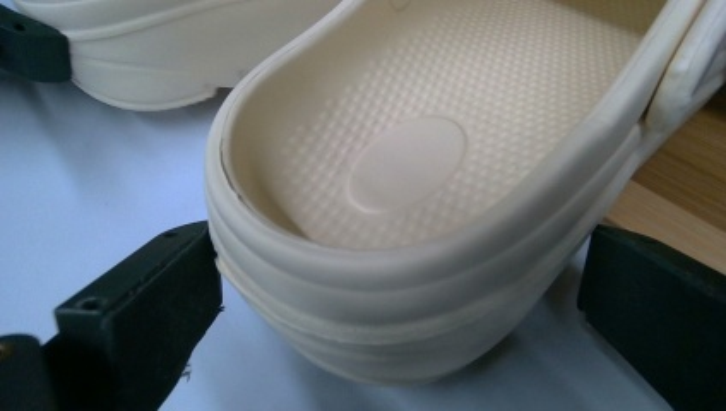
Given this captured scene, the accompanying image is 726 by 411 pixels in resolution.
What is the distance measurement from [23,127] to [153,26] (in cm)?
11.3

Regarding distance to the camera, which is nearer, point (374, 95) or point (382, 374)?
point (382, 374)

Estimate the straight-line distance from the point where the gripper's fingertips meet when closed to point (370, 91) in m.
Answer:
0.04

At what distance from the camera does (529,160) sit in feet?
0.31

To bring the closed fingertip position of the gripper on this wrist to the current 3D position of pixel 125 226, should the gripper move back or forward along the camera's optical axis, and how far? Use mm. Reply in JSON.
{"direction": "forward", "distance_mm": 44}

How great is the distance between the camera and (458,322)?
69mm

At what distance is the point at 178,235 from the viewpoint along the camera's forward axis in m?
0.08

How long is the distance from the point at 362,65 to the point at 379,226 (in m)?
0.06

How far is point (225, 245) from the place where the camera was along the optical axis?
7.7 cm

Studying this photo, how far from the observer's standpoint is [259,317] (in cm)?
12.8

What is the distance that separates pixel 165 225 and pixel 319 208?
0.09 meters

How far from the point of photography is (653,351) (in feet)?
0.23

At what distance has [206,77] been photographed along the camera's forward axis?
174 mm

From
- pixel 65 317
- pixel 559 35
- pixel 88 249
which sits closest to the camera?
pixel 65 317

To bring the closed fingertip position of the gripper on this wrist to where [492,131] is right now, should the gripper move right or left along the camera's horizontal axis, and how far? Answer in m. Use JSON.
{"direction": "right", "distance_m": 0.028}

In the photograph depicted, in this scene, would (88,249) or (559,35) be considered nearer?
(559,35)

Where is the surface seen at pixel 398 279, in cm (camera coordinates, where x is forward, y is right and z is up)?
(6.2, 0.6, -1.2)

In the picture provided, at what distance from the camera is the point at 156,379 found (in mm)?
64

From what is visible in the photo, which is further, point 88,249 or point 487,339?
point 88,249

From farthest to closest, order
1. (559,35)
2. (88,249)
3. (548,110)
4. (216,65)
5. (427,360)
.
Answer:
(216,65) > (88,249) > (559,35) > (548,110) > (427,360)

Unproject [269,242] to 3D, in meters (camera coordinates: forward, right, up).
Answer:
(0.066, -0.017, -0.007)

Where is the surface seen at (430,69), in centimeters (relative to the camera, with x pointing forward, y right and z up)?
(12.4, 2.3, 4.5)

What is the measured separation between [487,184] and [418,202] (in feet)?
0.06

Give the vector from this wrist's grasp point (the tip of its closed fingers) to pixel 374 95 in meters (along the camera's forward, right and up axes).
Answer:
(0.006, -0.005, 0.042)

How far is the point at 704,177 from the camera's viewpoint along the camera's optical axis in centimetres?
13.4

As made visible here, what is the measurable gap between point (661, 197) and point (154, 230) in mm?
191

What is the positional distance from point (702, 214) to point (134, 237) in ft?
0.70
